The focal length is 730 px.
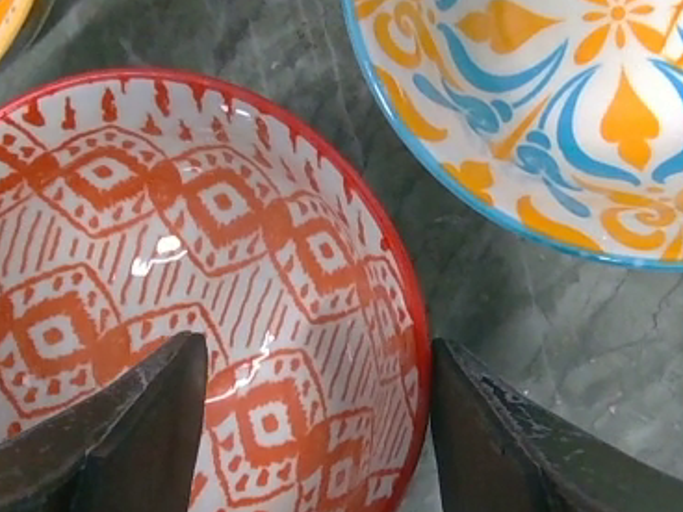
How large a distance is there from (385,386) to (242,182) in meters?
0.059

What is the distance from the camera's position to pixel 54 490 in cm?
7.4

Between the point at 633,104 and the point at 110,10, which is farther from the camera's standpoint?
the point at 110,10

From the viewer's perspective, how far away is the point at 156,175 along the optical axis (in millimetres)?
173

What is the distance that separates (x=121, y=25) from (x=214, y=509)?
131 millimetres

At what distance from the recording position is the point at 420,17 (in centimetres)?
15.9

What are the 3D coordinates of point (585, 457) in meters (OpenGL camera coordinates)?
(0.029, -0.024, -0.088)

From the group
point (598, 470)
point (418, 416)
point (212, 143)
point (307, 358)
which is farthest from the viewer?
point (307, 358)

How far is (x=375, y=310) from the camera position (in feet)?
0.506

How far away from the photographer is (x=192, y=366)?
14.3 cm

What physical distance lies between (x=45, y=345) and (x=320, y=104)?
0.095 meters

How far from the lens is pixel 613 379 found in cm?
18.7

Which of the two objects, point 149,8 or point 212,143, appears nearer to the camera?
point 212,143

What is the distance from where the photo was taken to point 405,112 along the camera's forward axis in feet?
0.454

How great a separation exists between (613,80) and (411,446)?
4.00 inches

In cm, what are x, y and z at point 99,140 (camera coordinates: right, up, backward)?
(-5.3, 2.5, -15.8)

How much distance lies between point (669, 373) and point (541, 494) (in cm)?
12.3

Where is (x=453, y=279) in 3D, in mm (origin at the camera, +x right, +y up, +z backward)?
(29, -6, -191)

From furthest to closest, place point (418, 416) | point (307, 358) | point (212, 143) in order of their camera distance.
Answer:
point (307, 358), point (212, 143), point (418, 416)

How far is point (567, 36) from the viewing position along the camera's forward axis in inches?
6.93

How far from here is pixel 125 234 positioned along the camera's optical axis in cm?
18.5

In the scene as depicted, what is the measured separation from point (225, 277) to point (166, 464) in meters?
0.072

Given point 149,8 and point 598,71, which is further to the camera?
point 149,8
